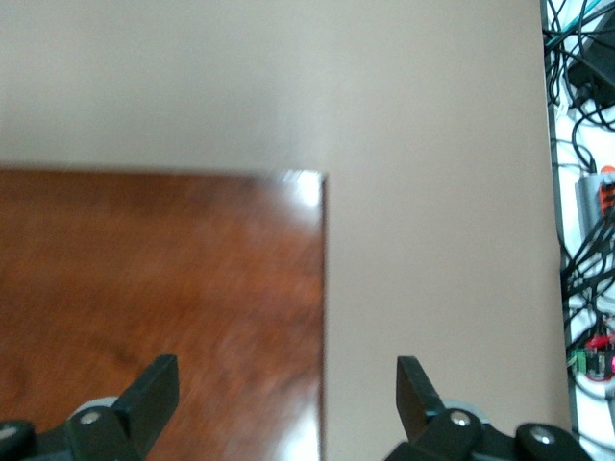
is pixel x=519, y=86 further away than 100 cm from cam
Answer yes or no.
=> No.
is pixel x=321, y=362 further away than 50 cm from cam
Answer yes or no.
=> No.
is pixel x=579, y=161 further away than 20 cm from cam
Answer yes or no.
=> Yes.
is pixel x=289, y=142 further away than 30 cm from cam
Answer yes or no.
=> Yes.
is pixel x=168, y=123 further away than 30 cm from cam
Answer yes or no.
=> Yes.
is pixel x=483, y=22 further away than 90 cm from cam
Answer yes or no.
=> No.
